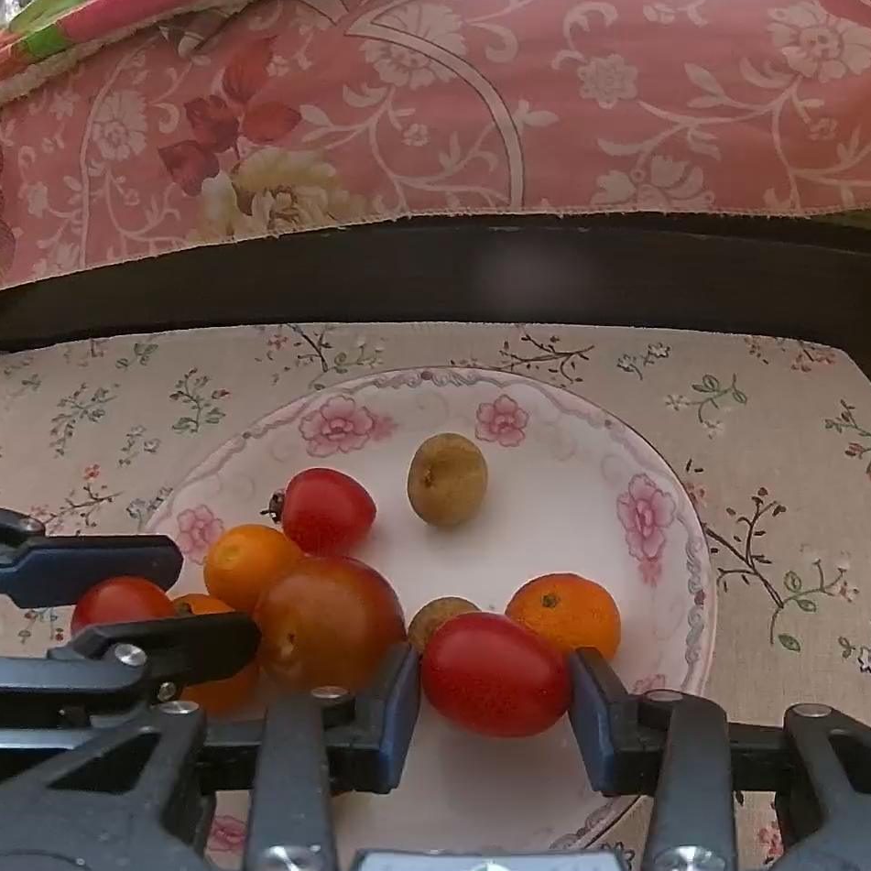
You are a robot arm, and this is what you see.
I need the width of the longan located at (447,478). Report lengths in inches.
Approximately 1.0 inches

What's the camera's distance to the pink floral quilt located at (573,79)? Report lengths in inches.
Approximately 9.0 inches

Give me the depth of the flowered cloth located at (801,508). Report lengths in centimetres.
Approximately 21.9 centimetres

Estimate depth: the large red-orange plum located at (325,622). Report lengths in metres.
Approximately 0.170 metres

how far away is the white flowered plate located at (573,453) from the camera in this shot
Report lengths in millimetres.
Approximately 220 millimetres

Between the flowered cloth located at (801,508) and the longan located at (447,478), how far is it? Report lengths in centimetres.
Approximately 12.2 centimetres

